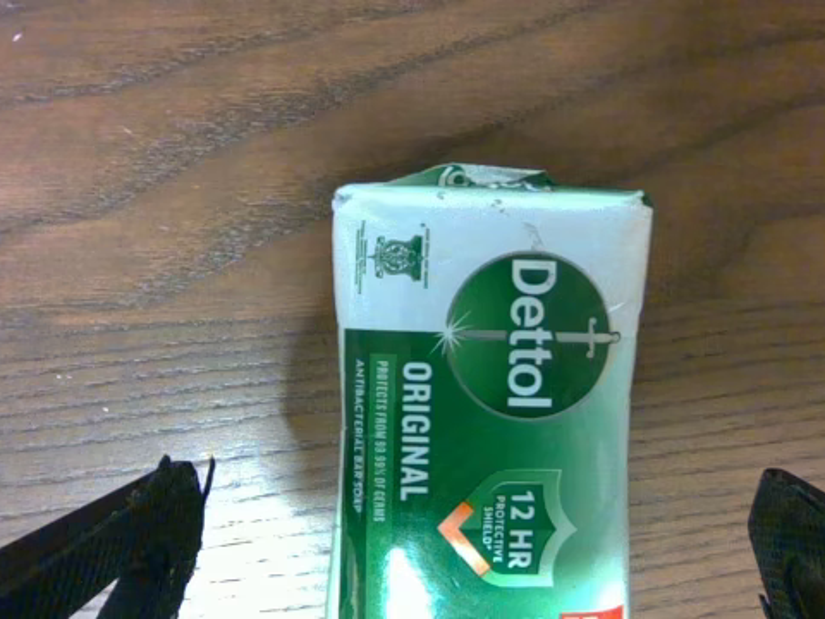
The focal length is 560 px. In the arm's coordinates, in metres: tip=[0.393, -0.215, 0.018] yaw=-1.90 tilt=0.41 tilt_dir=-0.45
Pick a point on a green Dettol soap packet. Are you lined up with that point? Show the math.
Green Dettol soap packet: pixel (492, 258)
Spot straight below the gripper: (473, 511)
Offset right in the image ≈ 0.002 m
Offset up in the image ≈ 0.043 m
Image right, in the arm's axes = (cos(yaw), sin(yaw)) = (cos(-1.90), sin(-1.90)) = (-0.323, -0.946)
Image up, in the arm's axes = (-sin(yaw), cos(yaw)) = (0.946, -0.323)
Move = offset right * image right + offset up * image up = 0.002 * (-0.323, -0.946) + 0.043 * (0.946, -0.323) = (0.040, -0.016) m
Goal = tip + move = (0.393, -0.215) + (0.040, -0.016) = (0.433, -0.231) m
Length of the move = sqrt(0.040^2 + (-0.016)^2) = 0.043 m
Lined up (within 0.02 m)? 0.043 >= 0.02, so no
